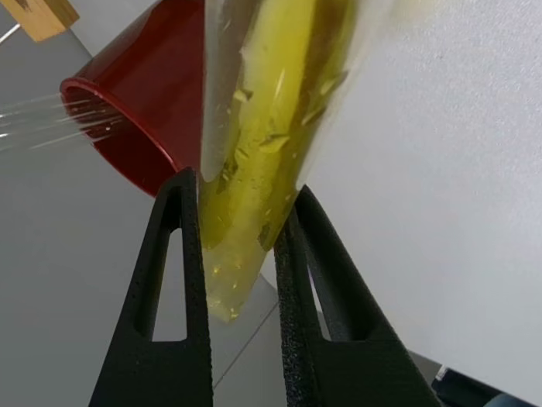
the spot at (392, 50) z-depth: 21.9 cm
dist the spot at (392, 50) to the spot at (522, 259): 13.3 cm
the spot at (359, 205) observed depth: 33.2 cm
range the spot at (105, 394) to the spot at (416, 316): 37.0 cm
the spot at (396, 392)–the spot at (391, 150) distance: 20.7 cm
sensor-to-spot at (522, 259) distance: 27.6 cm
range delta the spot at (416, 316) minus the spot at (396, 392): 33.5 cm
